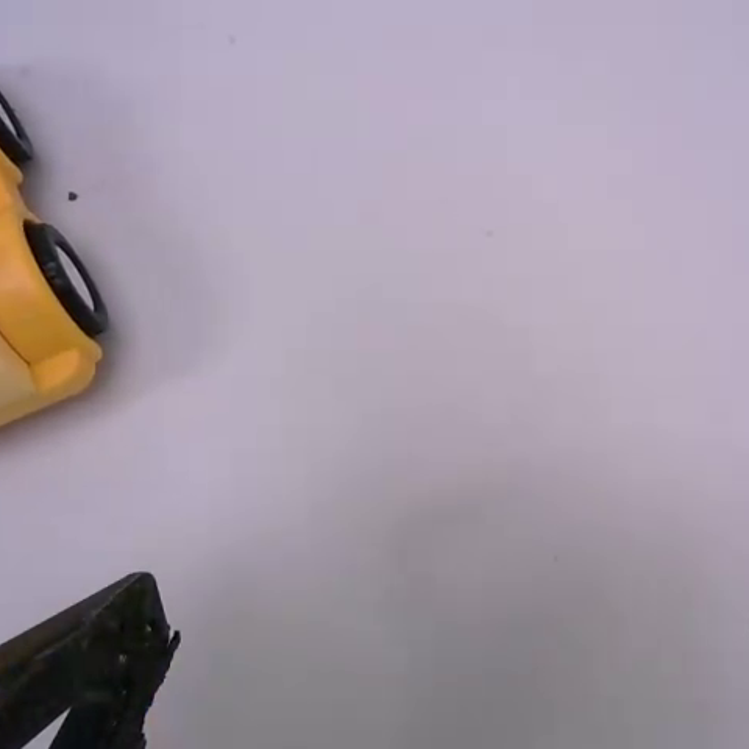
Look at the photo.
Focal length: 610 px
Question: In the left-right direction, how far is the black wheel seen at (42, 242) from the fingers? Reply in plain English.
Answer: The left/right displacement of the black wheel seen at (42, 242) relative to the tool tip is 3.4 inches to the left.

Question: How far do the arm's fingertips sit from the yellow car? Reply in plain English.
Answer: The separation between the fingertips and the yellow car measures 4.0 inches.

Question: How far ahead of the fingertips, along the approach axis, is the black wheel seen at (42, 242)? Reply in plain English.
Answer: Measured along the approach axis, the fingertips are short of the black wheel seen at (42, 242) by 2.1 inches.

Question: Report the black wheel seen at (42, 242)'s offset above or below the gripper's aim line in the end effector's frame. Reply in plain English.
Answer: To line the gripper up with the black wheel seen at (42, 242) in its own frame, it must move 1.7 inches up.

